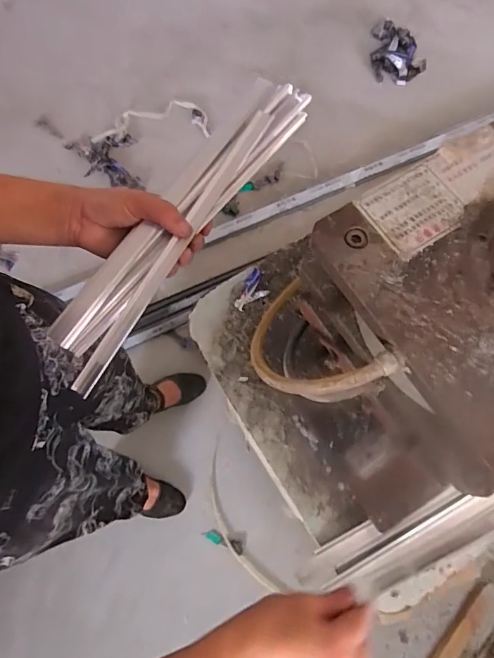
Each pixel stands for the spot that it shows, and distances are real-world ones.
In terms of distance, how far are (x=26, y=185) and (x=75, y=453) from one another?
0.37 meters

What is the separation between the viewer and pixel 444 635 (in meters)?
1.26

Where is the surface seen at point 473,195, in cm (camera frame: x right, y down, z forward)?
(17.2, -10.2, 35.4)

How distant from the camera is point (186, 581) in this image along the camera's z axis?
131.9 cm

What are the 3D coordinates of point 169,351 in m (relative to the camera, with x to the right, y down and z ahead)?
(-0.248, 0.070, 1.474)

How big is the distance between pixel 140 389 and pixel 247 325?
1.914 feet

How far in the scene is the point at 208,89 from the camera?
2.01 metres

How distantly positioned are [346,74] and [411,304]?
1918 mm

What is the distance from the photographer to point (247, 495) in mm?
1403

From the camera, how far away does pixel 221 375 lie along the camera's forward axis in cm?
58.8

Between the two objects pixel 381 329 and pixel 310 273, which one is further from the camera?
pixel 310 273

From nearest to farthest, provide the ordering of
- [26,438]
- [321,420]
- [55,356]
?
1. [26,438]
2. [321,420]
3. [55,356]

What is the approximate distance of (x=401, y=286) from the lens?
33.2 centimetres

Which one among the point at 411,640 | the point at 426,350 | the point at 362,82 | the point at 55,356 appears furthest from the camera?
the point at 362,82

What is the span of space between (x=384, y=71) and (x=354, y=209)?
181.7 centimetres

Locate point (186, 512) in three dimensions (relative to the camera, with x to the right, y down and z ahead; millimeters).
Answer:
(-179, 529, 1382)

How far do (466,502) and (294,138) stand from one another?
1360 millimetres

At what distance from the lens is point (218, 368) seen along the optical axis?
1.934ft

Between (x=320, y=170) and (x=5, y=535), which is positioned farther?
(x=320, y=170)

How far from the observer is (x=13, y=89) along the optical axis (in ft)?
6.69

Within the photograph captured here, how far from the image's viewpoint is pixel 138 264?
1.476 ft

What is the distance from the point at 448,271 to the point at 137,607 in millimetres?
1325

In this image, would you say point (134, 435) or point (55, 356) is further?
point (134, 435)
